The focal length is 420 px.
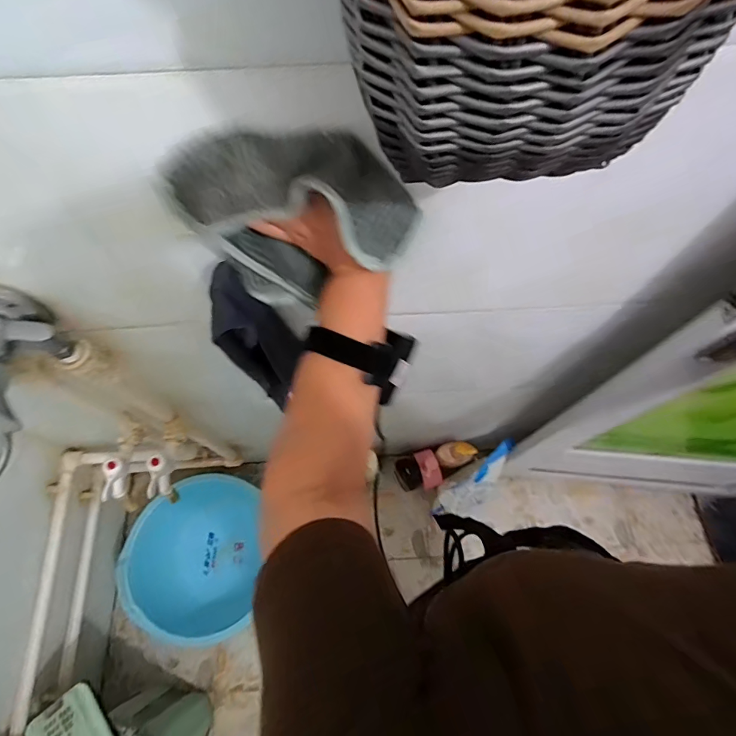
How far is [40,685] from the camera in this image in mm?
905

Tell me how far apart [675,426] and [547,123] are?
3.598 ft

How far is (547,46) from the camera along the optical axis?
12.6 cm

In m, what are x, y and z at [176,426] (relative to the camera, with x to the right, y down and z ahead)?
(-0.342, 0.104, 0.754)

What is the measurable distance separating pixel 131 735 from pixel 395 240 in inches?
40.93

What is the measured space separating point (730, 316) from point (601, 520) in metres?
1.037

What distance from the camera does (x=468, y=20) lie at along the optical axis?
0.124 m

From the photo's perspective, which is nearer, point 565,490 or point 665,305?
point 665,305

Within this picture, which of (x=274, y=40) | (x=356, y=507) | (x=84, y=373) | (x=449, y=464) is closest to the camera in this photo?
(x=274, y=40)

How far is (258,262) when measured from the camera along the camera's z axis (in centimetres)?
37.3

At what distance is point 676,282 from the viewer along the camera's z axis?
19.09 inches

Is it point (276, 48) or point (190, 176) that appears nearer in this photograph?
point (276, 48)

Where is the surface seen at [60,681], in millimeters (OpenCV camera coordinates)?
(-689, 702, 945)

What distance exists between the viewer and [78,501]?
3.466 ft

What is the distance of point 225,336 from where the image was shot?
0.438m

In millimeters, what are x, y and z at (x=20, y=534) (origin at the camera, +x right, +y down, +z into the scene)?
(-748, 359, 907)

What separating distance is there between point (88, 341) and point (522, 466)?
1.142 metres

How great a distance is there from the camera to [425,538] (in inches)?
49.87

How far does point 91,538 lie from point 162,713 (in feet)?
1.464

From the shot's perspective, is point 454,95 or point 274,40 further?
point 274,40

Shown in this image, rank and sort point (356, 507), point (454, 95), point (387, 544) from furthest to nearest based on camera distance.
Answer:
point (387, 544)
point (356, 507)
point (454, 95)

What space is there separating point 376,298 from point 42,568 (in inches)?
41.69

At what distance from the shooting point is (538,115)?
15.0 cm
